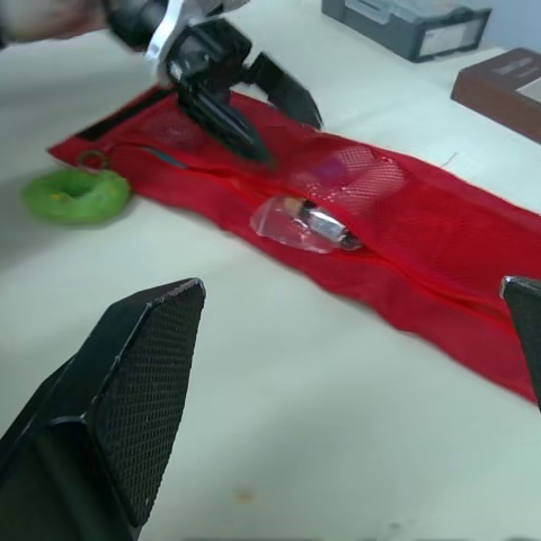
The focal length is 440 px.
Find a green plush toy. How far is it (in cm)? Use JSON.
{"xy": [70, 196], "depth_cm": 34.2}
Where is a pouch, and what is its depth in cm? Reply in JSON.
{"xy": [443, 241], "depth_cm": 34.0}
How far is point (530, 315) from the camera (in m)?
0.090
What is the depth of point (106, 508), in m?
0.061
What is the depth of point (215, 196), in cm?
35.0
